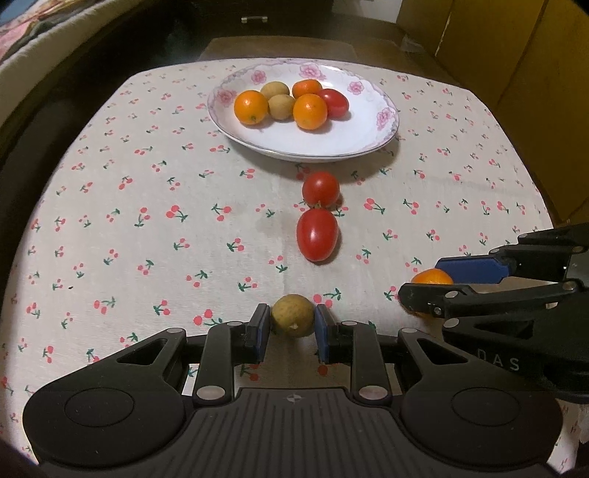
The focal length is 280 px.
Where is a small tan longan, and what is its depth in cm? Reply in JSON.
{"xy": [293, 315], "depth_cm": 14.6}
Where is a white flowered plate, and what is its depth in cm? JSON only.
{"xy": [302, 156], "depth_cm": 19.6}
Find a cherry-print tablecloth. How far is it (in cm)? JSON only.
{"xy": [147, 228], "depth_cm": 19.8}
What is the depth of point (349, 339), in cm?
10.7
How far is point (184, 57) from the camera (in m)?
0.784
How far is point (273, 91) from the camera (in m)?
0.254
